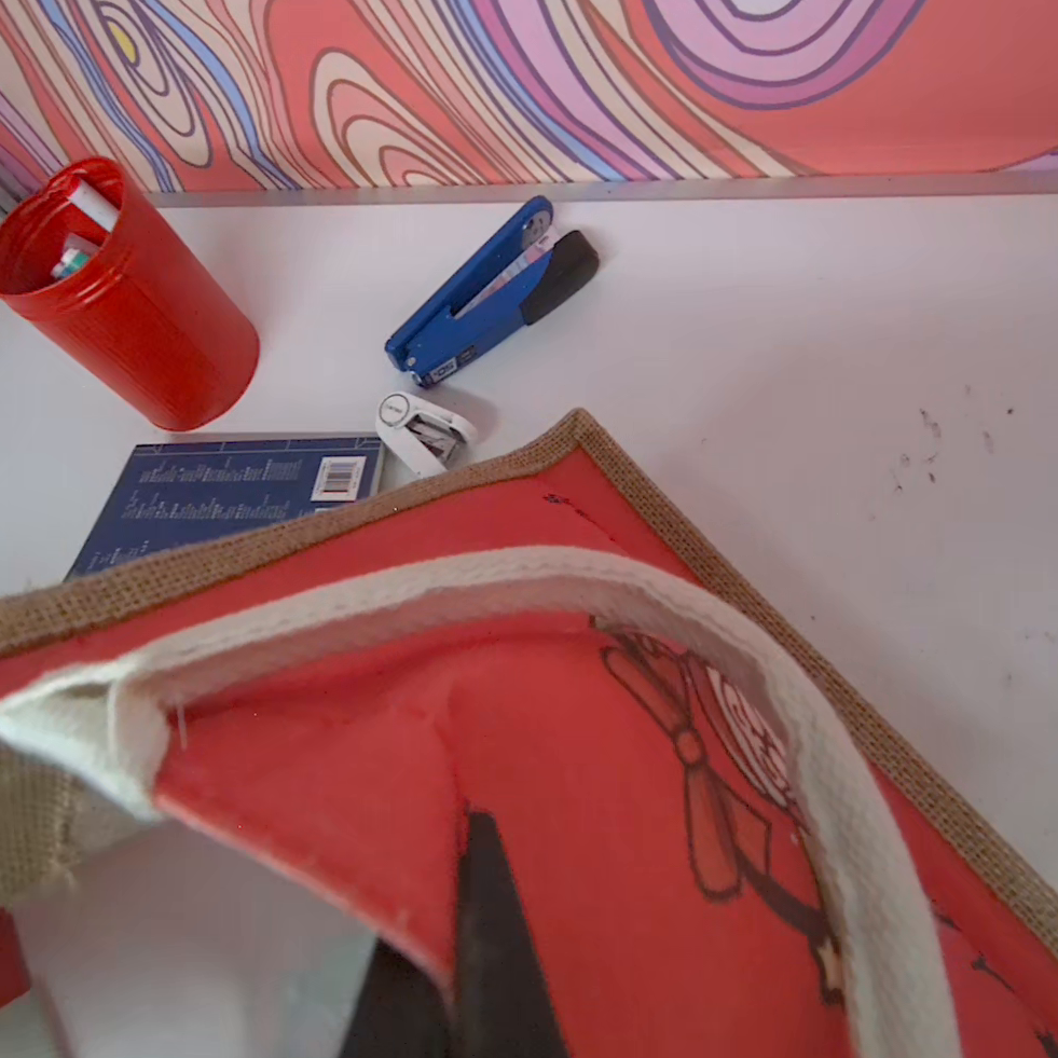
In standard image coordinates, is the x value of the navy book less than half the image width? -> yes
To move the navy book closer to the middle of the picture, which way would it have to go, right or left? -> right
